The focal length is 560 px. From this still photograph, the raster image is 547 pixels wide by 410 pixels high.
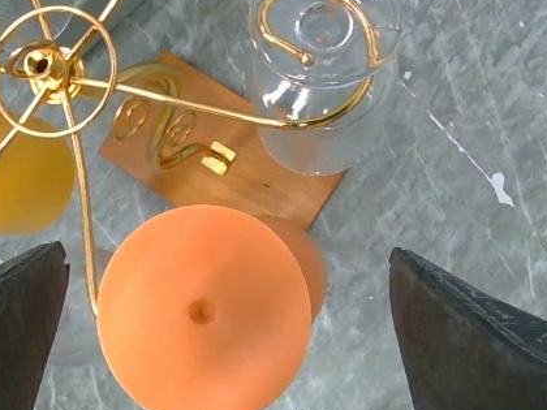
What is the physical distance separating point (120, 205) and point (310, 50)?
1.288ft

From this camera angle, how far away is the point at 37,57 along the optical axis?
22.0cm

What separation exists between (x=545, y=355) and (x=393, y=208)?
447mm

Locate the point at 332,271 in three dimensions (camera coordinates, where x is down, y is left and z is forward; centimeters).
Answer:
(6.1, -5.4, 52.5)

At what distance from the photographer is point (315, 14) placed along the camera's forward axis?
8.12 inches

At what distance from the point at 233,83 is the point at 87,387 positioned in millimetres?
331

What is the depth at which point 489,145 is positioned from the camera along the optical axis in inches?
20.24

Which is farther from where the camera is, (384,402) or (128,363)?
(384,402)

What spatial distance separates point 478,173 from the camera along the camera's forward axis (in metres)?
0.513

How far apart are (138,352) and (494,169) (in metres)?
0.410

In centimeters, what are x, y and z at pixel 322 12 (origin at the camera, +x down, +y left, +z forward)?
(-7.1, -1.8, 20.6)

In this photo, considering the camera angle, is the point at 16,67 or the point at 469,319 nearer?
the point at 469,319

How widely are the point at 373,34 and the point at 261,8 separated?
0.139 ft

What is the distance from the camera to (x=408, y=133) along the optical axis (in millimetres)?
524

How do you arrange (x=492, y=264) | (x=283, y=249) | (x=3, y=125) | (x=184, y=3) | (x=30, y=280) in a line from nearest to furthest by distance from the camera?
(x=30, y=280), (x=283, y=249), (x=3, y=125), (x=492, y=264), (x=184, y=3)

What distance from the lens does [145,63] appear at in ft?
1.783

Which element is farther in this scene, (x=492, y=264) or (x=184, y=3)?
(x=184, y=3)

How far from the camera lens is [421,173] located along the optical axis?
520 millimetres

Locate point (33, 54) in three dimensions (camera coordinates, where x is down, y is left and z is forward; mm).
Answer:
(-60, 96, 217)

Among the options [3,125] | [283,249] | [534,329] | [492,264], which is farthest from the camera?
[492,264]

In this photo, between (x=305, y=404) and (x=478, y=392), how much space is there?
0.453 metres

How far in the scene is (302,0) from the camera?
0.207 meters

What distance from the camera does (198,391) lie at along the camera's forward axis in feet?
0.625
